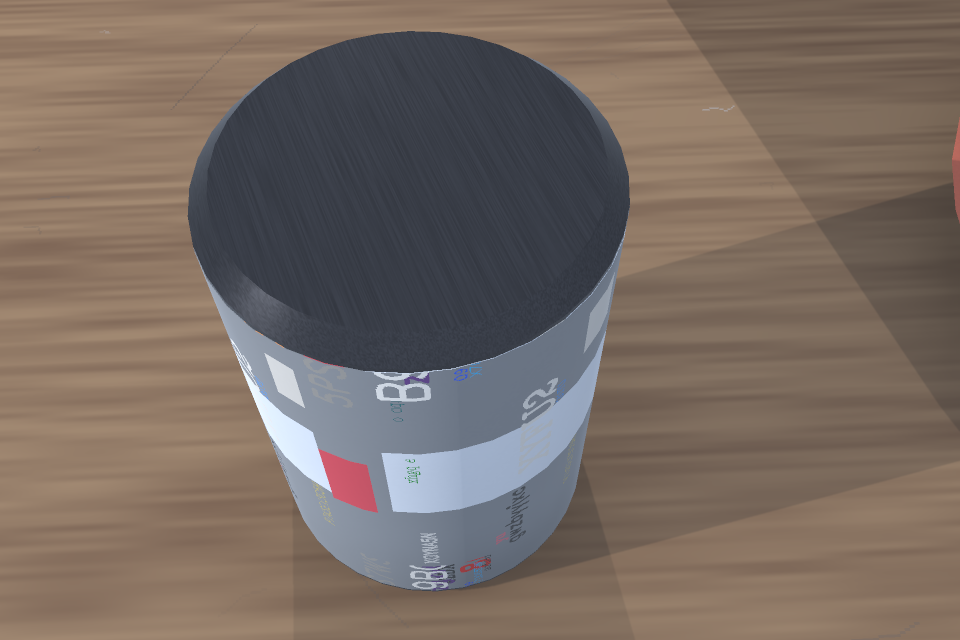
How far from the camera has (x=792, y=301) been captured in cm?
27.9

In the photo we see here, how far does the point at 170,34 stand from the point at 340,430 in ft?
0.760

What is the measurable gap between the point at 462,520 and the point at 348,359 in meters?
0.063

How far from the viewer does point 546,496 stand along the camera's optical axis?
20.8 centimetres

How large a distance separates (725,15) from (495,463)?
234mm

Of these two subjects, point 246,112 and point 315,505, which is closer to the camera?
point 246,112

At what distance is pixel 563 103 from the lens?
168mm

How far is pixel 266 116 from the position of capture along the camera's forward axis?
167 millimetres

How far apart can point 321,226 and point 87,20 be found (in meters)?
0.243

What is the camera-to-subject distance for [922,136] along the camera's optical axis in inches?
12.38

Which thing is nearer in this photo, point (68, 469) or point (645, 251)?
point (68, 469)

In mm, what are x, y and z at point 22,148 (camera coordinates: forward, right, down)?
(312, -147, -55)

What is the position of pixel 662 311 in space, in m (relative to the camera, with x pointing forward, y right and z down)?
(0.277, 0.052, -0.002)

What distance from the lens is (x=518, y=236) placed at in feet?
0.498

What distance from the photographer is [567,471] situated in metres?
0.211

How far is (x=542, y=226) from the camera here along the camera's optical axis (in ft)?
0.502

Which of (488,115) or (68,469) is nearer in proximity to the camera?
(488,115)
